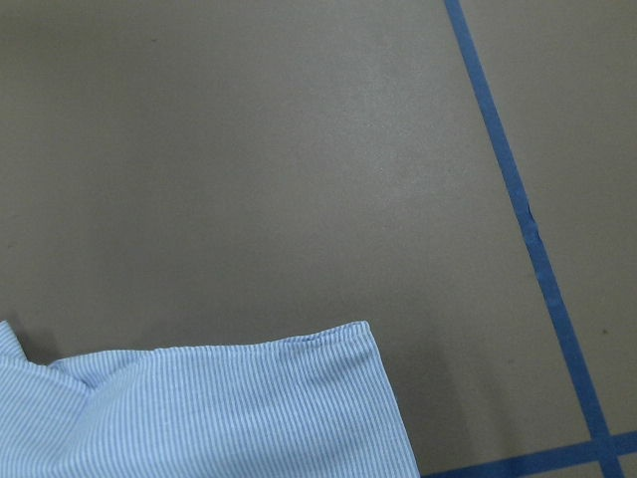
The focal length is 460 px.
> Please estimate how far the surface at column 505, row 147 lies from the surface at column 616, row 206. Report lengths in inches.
It comes to 2.9 in.
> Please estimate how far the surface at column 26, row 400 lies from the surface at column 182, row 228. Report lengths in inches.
It comes to 5.1 in.
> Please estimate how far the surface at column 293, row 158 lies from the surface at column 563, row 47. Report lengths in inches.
It comes to 7.7 in.
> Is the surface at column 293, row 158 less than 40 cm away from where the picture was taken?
Yep
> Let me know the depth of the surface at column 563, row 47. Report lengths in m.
That's 0.307 m.
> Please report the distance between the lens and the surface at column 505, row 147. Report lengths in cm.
Maybe 29.1 cm.
